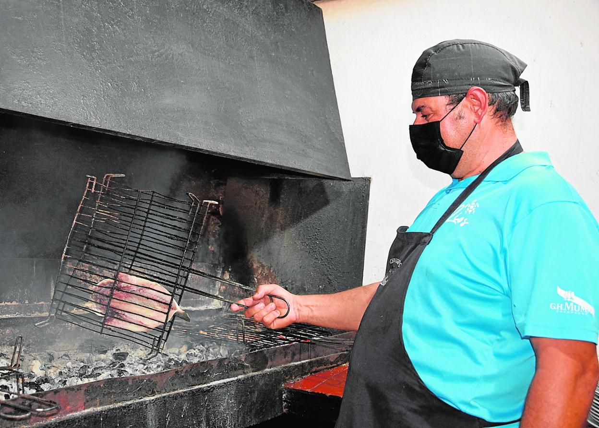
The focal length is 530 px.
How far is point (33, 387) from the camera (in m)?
2.027
